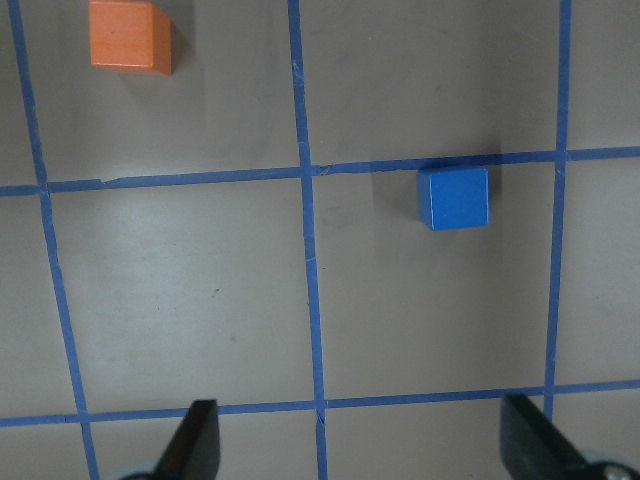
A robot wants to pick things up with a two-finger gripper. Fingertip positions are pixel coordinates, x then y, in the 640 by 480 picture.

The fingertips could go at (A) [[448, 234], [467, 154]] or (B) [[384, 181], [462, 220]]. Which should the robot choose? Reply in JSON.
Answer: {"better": "A", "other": "finger_hits_object"}

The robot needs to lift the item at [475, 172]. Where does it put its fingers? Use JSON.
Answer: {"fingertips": [[405, 202], [491, 190]]}

